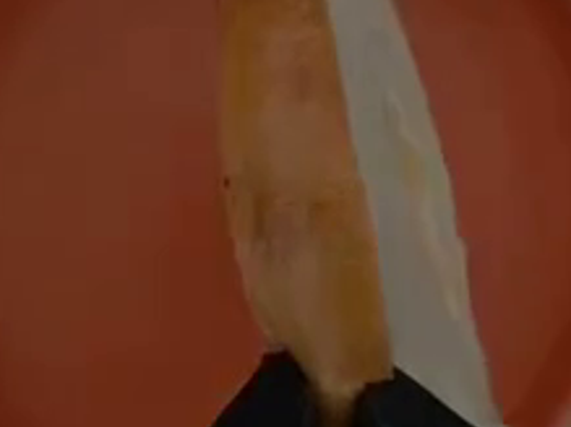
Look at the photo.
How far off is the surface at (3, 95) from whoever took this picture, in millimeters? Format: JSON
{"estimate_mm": 225}
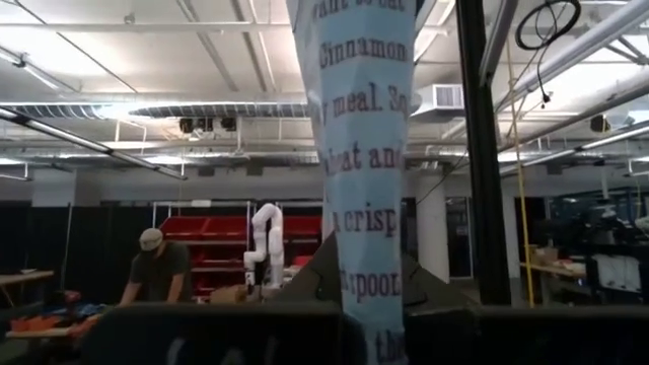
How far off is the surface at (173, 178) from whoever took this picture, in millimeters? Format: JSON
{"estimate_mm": 4838}
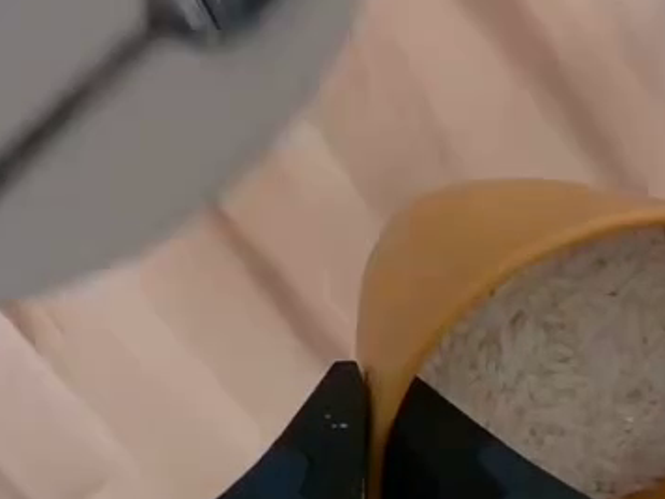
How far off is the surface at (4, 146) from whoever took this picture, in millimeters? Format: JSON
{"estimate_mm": 227}
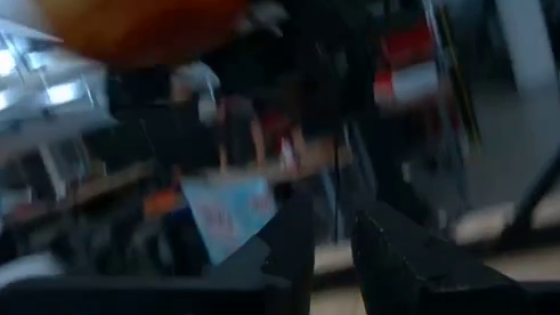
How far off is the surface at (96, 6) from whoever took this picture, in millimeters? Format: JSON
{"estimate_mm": 120}
